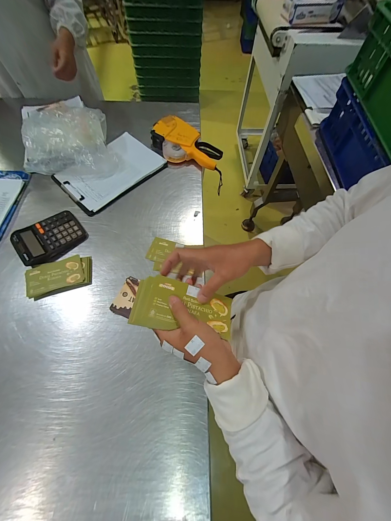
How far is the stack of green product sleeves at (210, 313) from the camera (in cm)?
32.8
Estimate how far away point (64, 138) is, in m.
0.603
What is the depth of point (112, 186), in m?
0.688
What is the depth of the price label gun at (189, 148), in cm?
73.7
